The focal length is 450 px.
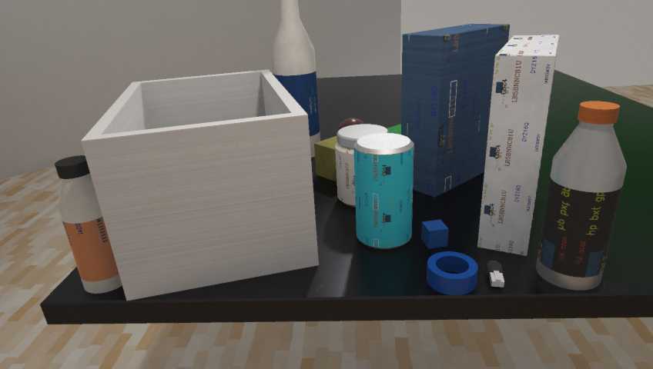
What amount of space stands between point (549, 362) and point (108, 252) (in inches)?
56.37

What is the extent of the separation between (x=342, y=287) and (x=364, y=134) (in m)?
0.219

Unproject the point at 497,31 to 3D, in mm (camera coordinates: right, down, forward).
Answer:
(237, -212, 621)

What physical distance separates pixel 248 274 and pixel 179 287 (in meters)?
0.071

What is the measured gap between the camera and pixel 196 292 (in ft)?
1.507

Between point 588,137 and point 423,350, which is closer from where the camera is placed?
point 588,137

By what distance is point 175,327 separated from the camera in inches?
65.89

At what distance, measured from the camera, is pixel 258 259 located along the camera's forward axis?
47.2cm

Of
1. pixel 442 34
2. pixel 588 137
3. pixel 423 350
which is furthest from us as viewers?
pixel 423 350

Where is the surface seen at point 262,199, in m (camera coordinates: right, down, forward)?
(-0.064, 0.015, 0.447)

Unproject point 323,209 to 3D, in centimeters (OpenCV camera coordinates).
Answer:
(-0.4, 3.5, 61.8)

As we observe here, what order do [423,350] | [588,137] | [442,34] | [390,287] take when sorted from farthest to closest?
1. [423,350]
2. [442,34]
3. [390,287]
4. [588,137]

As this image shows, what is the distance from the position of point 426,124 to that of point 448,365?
3.585 feet

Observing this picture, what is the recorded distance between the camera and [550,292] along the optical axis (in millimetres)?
429

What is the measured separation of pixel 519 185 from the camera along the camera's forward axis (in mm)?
461

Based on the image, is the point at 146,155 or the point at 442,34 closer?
the point at 146,155

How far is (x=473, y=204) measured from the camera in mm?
606

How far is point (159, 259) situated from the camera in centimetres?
44.4

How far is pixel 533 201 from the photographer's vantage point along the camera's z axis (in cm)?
46.1

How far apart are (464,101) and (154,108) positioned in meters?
0.448

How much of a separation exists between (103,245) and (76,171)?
3.13 inches

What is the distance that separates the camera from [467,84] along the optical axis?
2.000 ft
